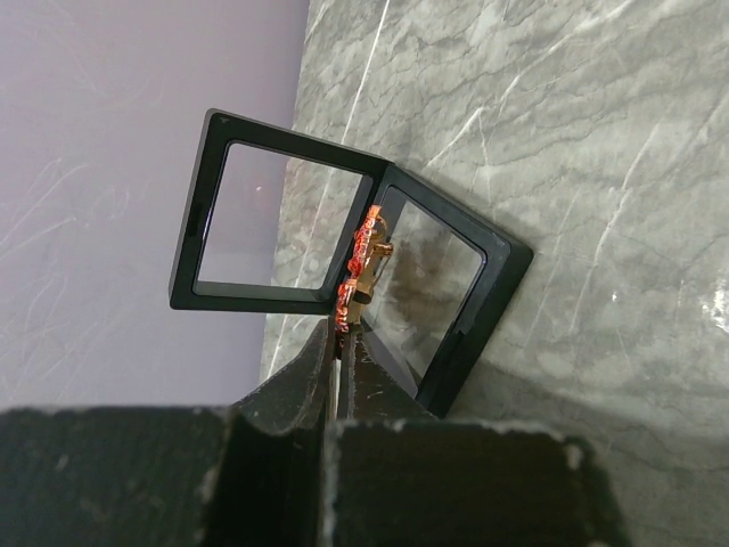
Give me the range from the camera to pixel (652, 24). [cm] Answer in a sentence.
The depth at pixel (652, 24) is 9.9 cm.
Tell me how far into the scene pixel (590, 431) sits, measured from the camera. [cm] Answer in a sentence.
In camera coordinates, pixel (590, 431) has a depth of 10.2 cm.
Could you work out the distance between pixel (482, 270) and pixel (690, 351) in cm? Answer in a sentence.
The distance separating pixel (482, 270) and pixel (690, 351) is roughly 5.2 cm.
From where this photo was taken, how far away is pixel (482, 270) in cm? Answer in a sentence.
Pixel (482, 270) is at a depth of 12.5 cm.
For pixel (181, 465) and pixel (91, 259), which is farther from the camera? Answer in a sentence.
Comparing pixel (91, 259) and pixel (181, 465), the more distant object is pixel (91, 259).
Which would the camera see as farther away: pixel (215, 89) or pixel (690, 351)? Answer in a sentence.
In this photo, of pixel (215, 89) and pixel (690, 351), the more distant one is pixel (215, 89).
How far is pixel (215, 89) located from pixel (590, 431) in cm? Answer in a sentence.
Between pixel (215, 89) and pixel (590, 431), the distance is 27.9 cm.
